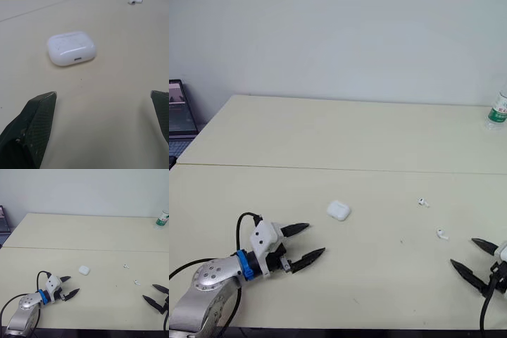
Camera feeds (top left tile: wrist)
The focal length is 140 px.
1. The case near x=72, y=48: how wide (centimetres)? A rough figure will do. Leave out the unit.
5
